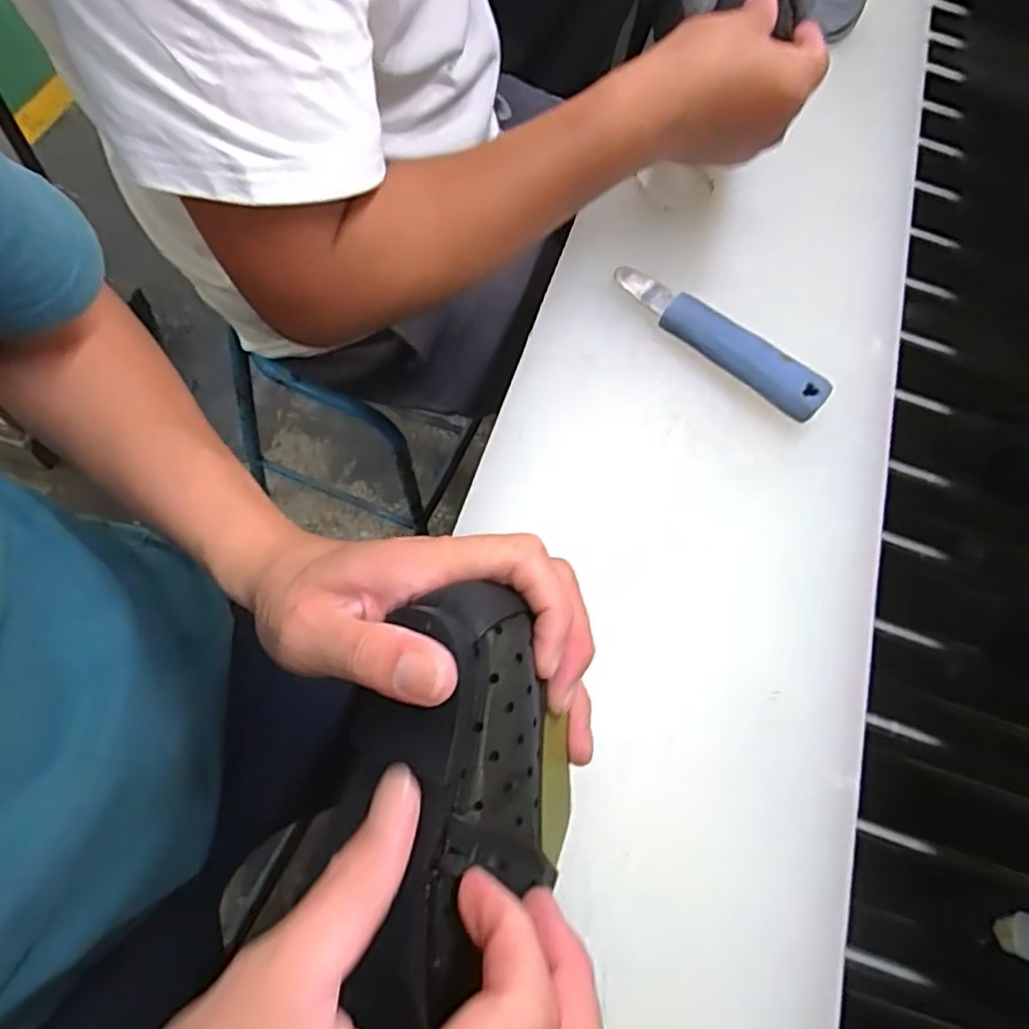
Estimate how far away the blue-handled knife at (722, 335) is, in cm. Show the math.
Edge pixels: (615, 270), (820, 407)
True span across the line of sight ≈ 16.0 cm
Span in pixels = √((820 - 615)² + (407 - 270)²) = 247 px
Focal length ≈ 680 px
Depth = focal length × true span / span in pixels = 680 × 16.0 / 247 = 44.0 cm
